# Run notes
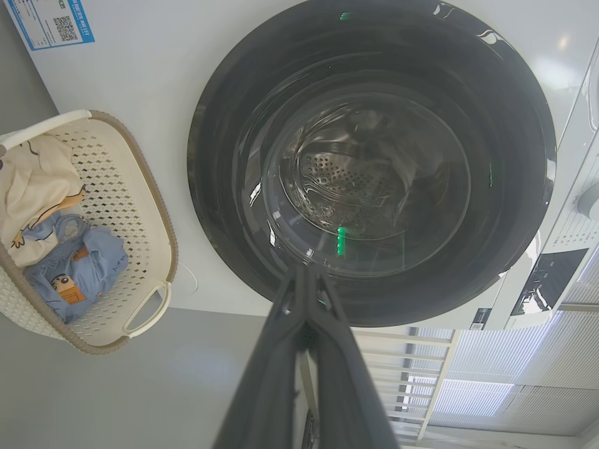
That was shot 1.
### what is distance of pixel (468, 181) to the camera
391 millimeters

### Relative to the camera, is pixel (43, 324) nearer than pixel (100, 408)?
yep

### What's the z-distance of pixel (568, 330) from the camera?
1558 millimeters

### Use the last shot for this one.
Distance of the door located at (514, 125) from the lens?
318 millimeters

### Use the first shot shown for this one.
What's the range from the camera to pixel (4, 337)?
395 millimeters

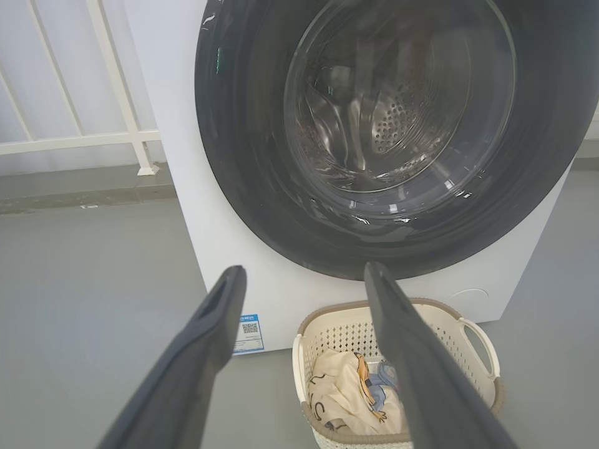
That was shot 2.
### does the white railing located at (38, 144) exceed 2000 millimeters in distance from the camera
nope

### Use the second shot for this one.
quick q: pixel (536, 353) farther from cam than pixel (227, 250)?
yep

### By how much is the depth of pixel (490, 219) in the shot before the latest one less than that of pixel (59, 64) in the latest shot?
493 millimeters

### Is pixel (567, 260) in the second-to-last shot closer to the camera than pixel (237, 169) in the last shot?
nope

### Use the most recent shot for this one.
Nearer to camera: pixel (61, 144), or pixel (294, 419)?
pixel (294, 419)

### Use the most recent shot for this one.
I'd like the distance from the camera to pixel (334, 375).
507 millimeters

